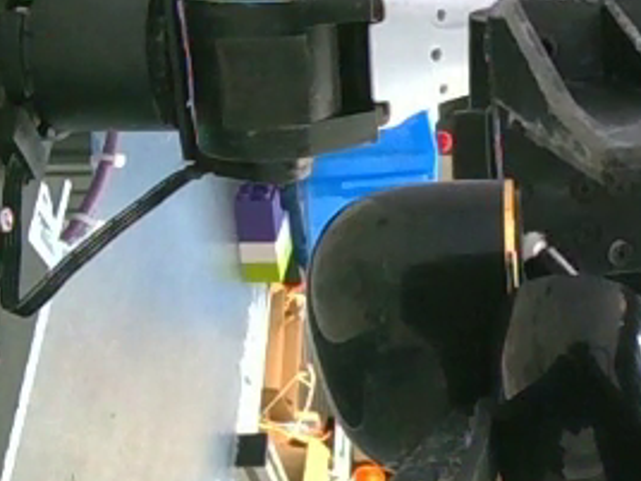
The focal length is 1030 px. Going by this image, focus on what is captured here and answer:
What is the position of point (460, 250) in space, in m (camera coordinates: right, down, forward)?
(0.018, 0.001, 0.134)

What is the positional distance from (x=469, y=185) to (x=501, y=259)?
0.042 ft

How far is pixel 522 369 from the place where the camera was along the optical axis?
0.396ft

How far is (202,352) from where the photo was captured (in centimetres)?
79.8

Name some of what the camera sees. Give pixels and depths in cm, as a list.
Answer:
- black case (582, 396): 11.8 cm

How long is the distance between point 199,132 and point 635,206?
267mm

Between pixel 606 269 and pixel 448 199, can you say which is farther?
pixel 606 269

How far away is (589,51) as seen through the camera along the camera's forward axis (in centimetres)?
20.7

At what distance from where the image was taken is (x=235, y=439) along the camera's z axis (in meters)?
0.89

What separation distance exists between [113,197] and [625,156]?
0.50 metres

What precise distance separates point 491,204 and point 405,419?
3.1 centimetres

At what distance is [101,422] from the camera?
0.59 m

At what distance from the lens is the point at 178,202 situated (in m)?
0.75

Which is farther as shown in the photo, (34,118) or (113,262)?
(113,262)

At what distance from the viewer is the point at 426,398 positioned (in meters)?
0.14

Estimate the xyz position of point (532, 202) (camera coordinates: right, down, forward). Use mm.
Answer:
(47, -9, 225)

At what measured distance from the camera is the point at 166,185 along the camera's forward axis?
503 mm

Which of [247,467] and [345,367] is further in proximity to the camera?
[247,467]
